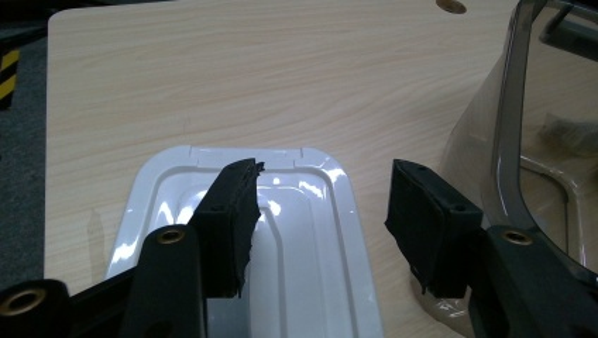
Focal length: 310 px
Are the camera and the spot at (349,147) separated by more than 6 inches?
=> Yes.
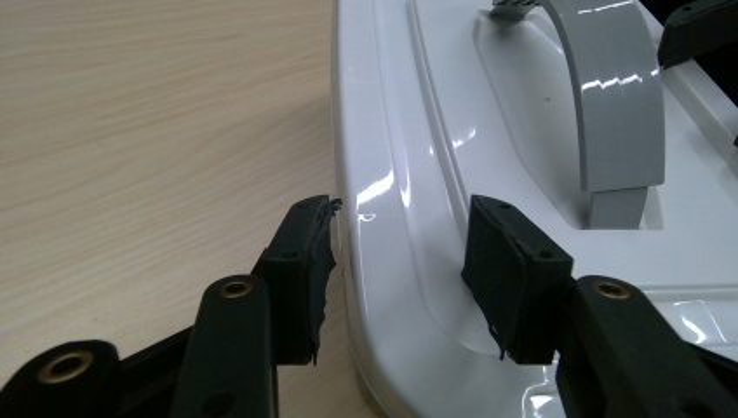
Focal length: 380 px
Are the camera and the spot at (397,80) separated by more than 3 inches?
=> Yes.
